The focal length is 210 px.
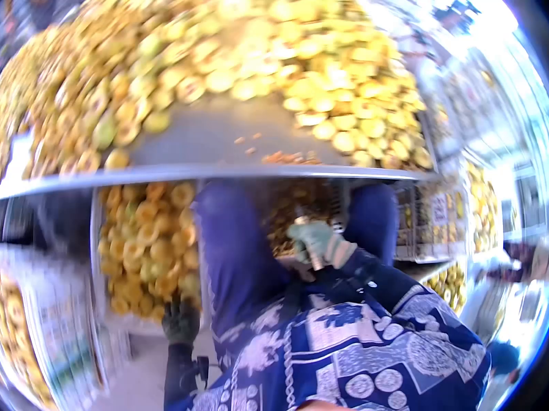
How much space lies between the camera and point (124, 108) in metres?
0.365

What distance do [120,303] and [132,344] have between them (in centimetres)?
39.1

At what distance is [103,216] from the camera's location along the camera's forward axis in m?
0.482

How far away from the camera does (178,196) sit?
54.2 cm

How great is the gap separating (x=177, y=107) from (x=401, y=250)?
0.953 m

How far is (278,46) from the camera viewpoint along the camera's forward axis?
1.256 feet

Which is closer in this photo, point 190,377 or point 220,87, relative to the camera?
point 190,377

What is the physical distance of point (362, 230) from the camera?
1.565 ft

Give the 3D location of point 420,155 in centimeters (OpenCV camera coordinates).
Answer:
(47.5, -15.4, 54.4)

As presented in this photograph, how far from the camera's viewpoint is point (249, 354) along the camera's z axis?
0.243m

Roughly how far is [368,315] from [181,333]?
17.14 inches

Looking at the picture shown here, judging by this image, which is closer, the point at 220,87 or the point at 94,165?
the point at 94,165

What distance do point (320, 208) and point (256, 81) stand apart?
47.5 centimetres

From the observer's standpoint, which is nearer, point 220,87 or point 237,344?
point 237,344

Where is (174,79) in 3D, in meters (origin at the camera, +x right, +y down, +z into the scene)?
(-0.237, -0.313, 0.408)

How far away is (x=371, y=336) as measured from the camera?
0.711ft

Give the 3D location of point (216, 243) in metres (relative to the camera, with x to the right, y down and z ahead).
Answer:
(-0.106, 0.071, 0.375)

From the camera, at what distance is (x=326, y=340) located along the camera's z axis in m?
0.226

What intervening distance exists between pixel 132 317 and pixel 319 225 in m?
0.597

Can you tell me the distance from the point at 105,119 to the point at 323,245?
569 mm

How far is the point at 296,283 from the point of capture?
1.504 ft
